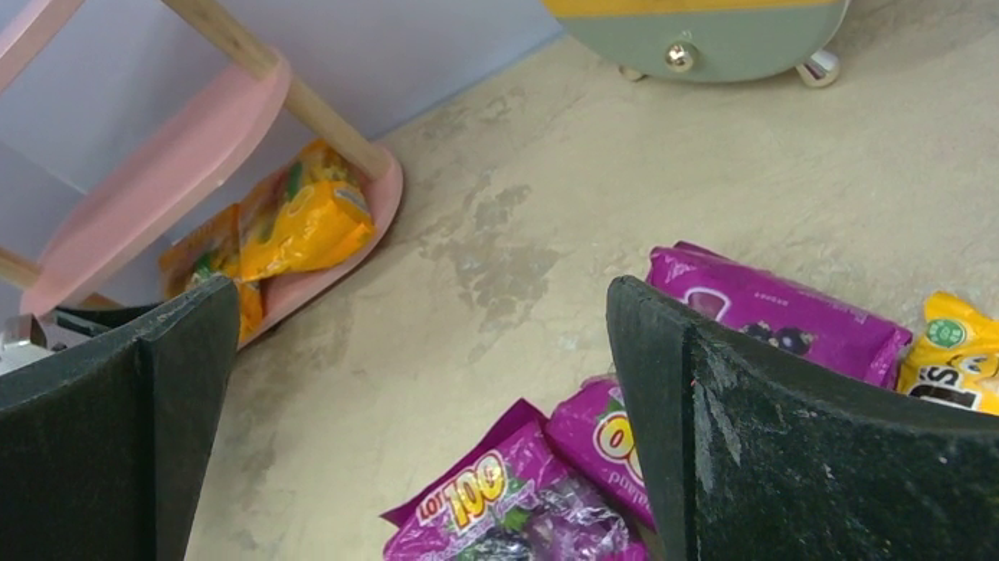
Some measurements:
Q1. Would tapping the yellow pack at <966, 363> from the left move it closer to the middle of the image?
A1. No

Q2. Is more or less of the purple bag at <775, 309> found on the photo's right half than on its left half?
A2. More

